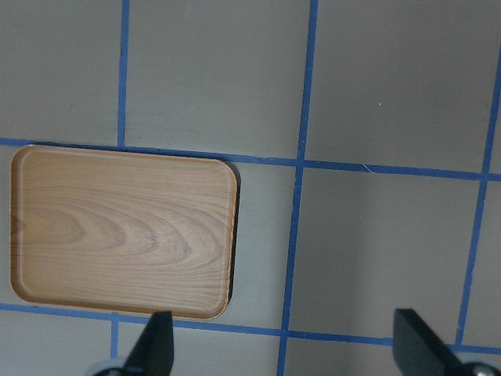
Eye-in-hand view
The tray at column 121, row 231 lies ahead of the gripper tips, along the gripper axis, by 340 millimetres.
In the left-right direction, the tray is displaced from the claw by 197 millimetres to the left.
